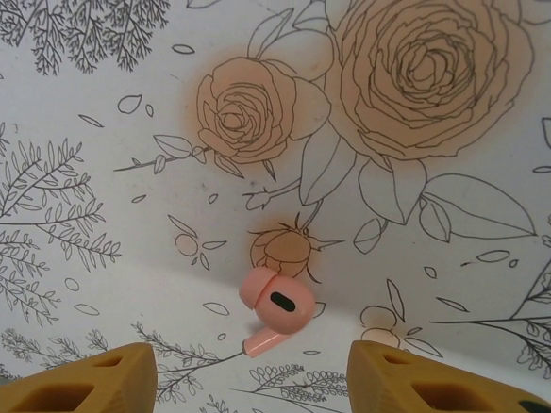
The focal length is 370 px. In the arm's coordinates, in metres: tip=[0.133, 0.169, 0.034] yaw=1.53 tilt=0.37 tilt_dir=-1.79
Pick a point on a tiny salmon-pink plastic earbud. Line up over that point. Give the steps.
Tiny salmon-pink plastic earbud: at (283, 304)
Going straight down, the gripper lands at: (271, 323)
Offset right in the picture: about 0.003 m
Offset up in the picture: about 0.006 m
Picture right, in the arm's axes = (cos(yaw), sin(yaw)) = (cos(1.53), sin(1.53)) = (0.041, 0.999)
Picture up, in the arm's axes = (-sin(yaw), cos(yaw)) = (-0.999, 0.041)
Move = offset right * picture right + offset up * picture up = 0.003 * (0.041, 0.999) + 0.006 * (-0.999, 0.041) = (-0.006, 0.003) m
Goal = tip + move = (0.133, 0.169) + (-0.006, 0.003) = (0.127, 0.172) m
Distance to move = sqrt((-0.006)^2 + 0.003^2) = 0.007 m
Lined up to begin with (within 0.02 m)? 0.007 < 0.02, so yes
